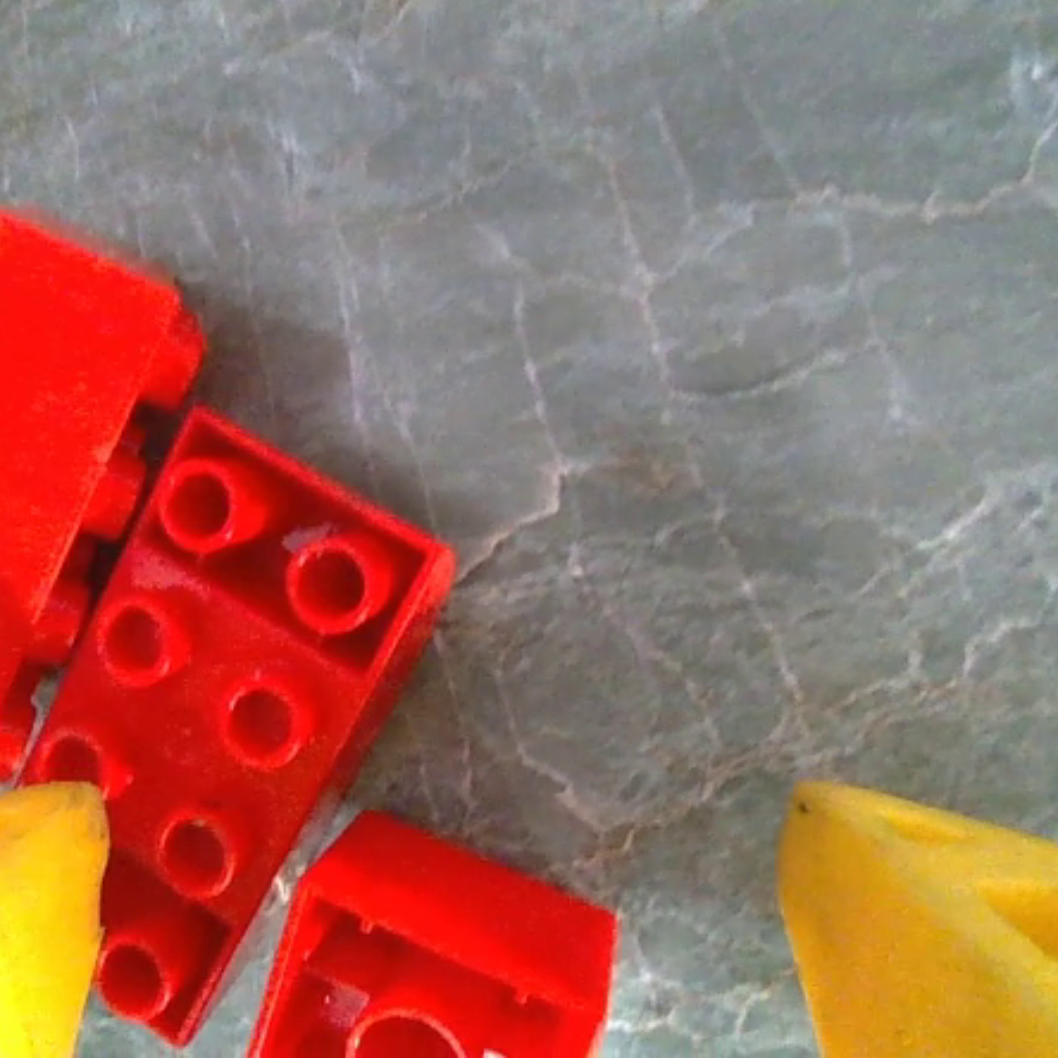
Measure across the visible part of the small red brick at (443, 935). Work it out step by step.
Physical size ≈ 3.5 cm
Edges: (284, 935), (615, 935)
Apparent size = 615 - 284 = 331 px
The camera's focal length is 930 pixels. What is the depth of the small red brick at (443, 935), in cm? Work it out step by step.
Depth = focal length × physical size / apparent size = 930 × 3.5 / 331 = 9.8 cm
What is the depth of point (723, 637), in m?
0.104
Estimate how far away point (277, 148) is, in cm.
11.6
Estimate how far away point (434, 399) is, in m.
0.112
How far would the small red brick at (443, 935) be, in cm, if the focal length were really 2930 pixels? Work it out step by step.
Depth = focal length × physical size / apparent size = 2930 × 3.5 / 331 = 31.0 cm
